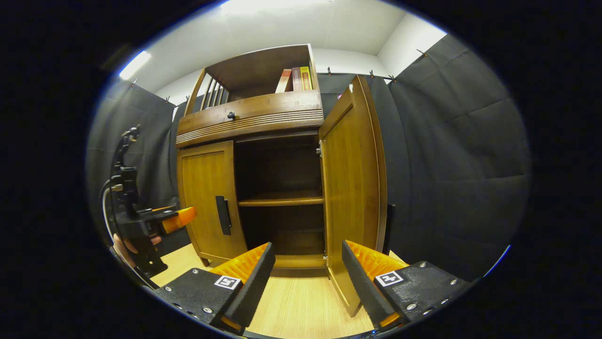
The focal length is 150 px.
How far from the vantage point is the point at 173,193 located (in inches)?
21.34

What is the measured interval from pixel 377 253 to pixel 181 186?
33.8 cm

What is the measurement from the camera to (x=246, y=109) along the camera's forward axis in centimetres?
27.0

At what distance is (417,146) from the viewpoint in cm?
54.5

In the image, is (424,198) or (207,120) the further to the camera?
(424,198)

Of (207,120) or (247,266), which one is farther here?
(207,120)

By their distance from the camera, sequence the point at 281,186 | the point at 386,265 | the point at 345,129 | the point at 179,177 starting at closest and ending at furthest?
the point at 386,265 < the point at 345,129 < the point at 179,177 < the point at 281,186

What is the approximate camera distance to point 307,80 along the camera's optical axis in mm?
367

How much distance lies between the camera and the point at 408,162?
23.28 inches

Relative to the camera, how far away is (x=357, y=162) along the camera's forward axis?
12.8cm

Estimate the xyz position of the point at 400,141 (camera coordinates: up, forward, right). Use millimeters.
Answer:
(167, 580, 456)

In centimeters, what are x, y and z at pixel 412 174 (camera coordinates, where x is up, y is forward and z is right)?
(-0.7, 58.7, 53.2)

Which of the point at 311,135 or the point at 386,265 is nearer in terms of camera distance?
the point at 386,265

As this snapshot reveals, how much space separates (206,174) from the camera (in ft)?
0.778

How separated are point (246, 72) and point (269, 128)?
1.146ft

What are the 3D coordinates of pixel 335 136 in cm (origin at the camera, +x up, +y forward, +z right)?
(5.4, 18.6, 4.3)

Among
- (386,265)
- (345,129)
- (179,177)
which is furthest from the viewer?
(179,177)

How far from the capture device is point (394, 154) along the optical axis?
0.577 metres

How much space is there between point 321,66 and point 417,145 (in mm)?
645

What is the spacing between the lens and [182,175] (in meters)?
0.234

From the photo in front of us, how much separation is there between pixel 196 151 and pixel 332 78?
0.645 m

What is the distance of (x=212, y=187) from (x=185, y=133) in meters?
0.158

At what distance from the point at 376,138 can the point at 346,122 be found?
0.181ft
